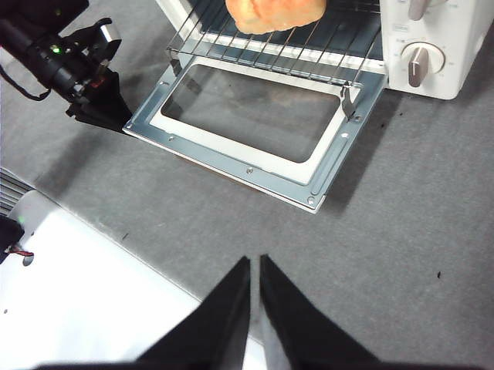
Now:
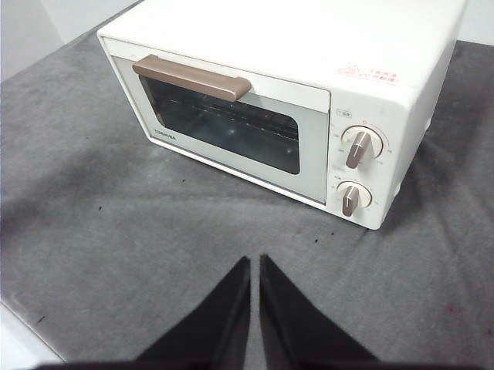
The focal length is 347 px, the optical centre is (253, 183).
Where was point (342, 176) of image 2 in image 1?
[406, 38]
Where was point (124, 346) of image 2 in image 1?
[201, 251]
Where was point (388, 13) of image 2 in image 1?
out of view
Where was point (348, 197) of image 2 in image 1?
[415, 62]
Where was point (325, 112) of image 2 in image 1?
out of view
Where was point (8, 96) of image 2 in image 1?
hidden
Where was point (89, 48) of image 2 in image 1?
out of view
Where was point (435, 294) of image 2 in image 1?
out of view
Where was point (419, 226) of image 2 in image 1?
out of view
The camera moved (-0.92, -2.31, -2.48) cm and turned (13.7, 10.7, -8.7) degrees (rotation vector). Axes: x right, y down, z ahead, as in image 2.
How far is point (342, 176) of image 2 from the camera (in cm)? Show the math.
In image 1: (406, 38)
Lens distortion: small
With the camera's turn undone = (406, 38) rotated by (-13.7, -10.7, 8.7) degrees = (339, 151)
Shift in y = 151 - 176 = -25 px
Pixels from centre = 151 - 183 = -32 px
Depth = (focal length * move down - pixels from centre * move ahead) / shift = (347 * (-2.31) - (-32) * (-2.48)) / (-25) = (-801.57 - 79.36) / (-25) = -880.93 / (-25) = 35.2 cm
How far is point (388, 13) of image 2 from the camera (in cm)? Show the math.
In image 1: out of view, so can't triangulate
Depth by eye: about 34.8 cm
